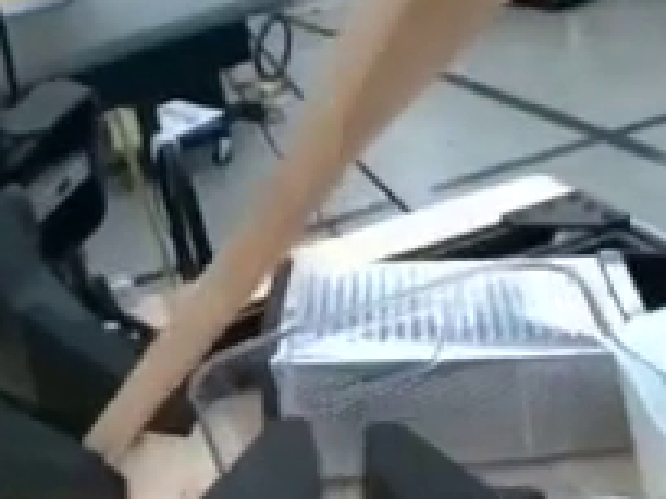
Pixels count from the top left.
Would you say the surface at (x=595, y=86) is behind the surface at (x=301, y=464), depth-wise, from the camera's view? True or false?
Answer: True
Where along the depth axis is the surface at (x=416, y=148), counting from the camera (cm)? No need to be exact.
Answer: 372cm from the camera.
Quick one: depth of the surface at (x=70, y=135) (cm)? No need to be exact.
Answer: 32cm, roughly.
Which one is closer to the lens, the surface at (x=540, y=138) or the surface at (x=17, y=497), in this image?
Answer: It looks like the surface at (x=17, y=497) is nearer.
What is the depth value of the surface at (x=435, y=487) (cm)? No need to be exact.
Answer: It's about 9cm away.
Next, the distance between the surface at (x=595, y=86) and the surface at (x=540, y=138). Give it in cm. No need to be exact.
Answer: approx 56cm
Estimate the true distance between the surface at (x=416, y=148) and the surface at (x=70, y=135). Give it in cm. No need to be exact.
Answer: About 344cm apart.
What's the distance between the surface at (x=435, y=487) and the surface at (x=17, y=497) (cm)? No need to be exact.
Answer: They're about 19cm apart.
